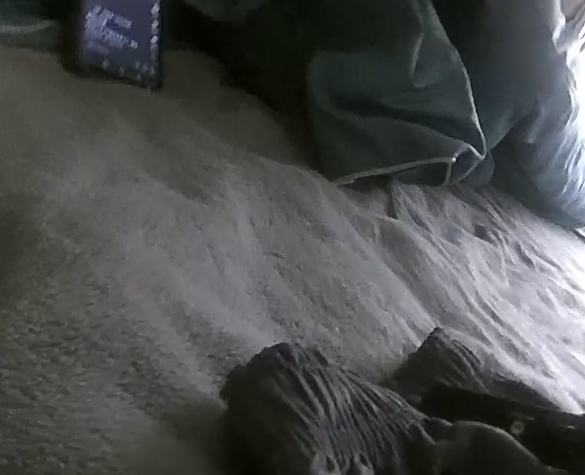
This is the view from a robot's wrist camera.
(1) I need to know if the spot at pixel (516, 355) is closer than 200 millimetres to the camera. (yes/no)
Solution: no
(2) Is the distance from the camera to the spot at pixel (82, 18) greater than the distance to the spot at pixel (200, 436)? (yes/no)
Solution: yes
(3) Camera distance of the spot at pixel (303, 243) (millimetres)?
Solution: 272
